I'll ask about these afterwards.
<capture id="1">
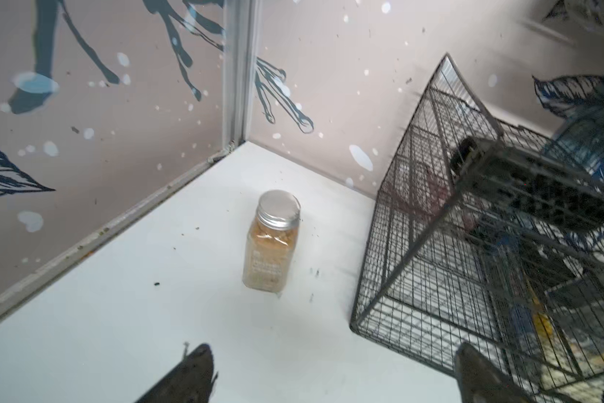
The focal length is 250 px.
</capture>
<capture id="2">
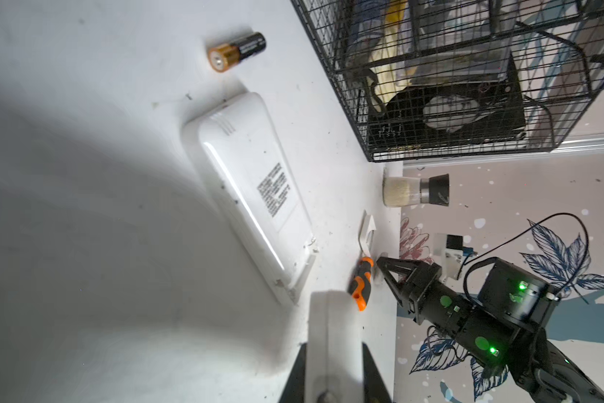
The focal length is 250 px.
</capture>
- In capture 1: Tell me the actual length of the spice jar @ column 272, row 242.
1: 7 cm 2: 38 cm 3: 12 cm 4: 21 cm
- 3
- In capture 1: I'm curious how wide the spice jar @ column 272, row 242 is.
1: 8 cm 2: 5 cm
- 2
